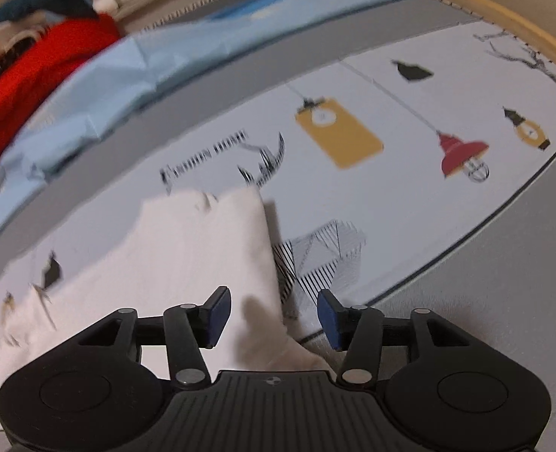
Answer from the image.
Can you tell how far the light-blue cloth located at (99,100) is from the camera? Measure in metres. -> 0.438
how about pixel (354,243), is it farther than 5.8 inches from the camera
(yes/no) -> Yes.
